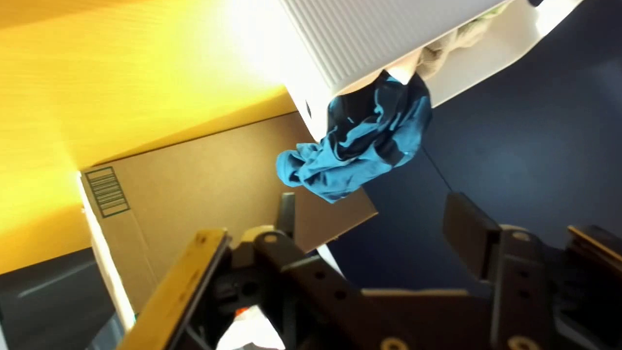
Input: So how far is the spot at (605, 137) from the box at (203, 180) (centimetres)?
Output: Estimated: 106.2 cm.
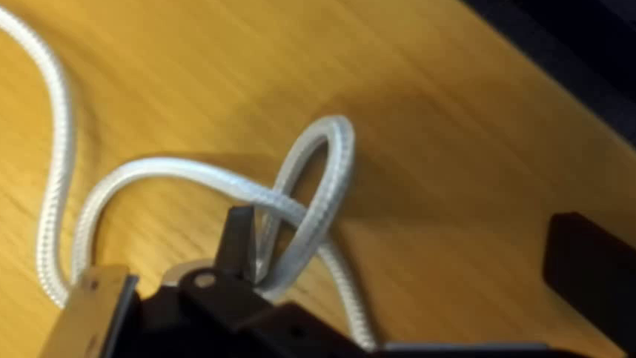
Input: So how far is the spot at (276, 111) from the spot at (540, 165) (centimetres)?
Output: Estimated: 7.8 cm.
